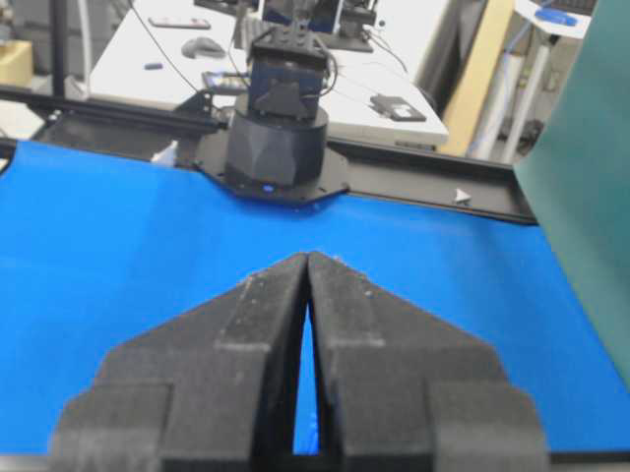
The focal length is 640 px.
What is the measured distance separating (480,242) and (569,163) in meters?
0.138

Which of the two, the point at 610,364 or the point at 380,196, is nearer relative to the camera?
the point at 610,364

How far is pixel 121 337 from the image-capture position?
53.4 centimetres

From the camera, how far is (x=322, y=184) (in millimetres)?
812

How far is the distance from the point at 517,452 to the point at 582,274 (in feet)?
2.149

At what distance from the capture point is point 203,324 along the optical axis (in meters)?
0.102

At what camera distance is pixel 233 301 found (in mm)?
114

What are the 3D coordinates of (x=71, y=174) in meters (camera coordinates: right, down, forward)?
(-0.284, -0.084, 0.757)

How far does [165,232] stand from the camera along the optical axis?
684 mm

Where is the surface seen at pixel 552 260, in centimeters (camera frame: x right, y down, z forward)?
(29.3, 1.8, 77.5)

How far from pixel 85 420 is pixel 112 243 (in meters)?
0.597

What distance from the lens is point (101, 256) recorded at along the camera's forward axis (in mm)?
628

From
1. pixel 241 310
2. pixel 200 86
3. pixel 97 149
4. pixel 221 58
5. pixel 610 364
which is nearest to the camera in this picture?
pixel 241 310

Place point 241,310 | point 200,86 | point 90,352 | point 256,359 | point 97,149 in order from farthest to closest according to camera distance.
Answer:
1. point 200,86
2. point 97,149
3. point 90,352
4. point 241,310
5. point 256,359

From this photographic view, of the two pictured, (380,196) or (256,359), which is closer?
(256,359)

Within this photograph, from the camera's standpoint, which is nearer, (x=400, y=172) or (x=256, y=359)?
(x=256, y=359)

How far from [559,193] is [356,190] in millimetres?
254

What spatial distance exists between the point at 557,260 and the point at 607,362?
0.483 ft

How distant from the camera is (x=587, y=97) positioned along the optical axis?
2.237ft

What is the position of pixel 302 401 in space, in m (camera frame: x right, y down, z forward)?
(-0.007, 0.125, 0.508)

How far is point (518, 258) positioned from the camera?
764mm

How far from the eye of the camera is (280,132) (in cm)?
74.7

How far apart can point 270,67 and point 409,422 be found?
2.230ft
